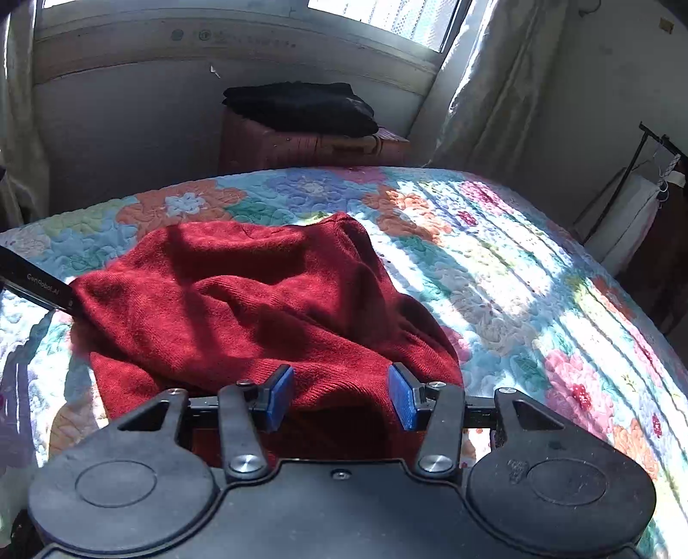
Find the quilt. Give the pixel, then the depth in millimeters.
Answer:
(538, 293), 486 millimeters

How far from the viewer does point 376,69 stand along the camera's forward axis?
82.5 cm

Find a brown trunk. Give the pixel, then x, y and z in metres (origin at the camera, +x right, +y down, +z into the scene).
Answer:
(310, 146), at (-0.059, -0.302, 0.583)

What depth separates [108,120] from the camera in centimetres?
51.6

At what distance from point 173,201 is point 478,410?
46.1cm

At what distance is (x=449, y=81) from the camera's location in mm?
880

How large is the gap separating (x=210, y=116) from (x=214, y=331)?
70.2 centimetres

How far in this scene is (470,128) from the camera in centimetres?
85.7

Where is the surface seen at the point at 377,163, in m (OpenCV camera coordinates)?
(0.091, -0.329, 0.725)

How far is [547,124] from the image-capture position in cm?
94.3

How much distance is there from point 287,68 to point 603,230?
1.205 meters

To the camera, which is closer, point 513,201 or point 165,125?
point 165,125

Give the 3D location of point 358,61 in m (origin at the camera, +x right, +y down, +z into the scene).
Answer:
(0.057, -0.721, 0.776)

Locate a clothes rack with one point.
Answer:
(622, 180)

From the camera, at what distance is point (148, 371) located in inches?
7.92

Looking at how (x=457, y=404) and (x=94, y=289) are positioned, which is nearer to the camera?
(x=457, y=404)

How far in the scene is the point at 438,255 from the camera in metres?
0.471

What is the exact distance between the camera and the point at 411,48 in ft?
2.802

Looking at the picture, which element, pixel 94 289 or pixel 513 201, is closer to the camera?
pixel 94 289

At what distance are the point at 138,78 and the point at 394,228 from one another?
26.60 inches
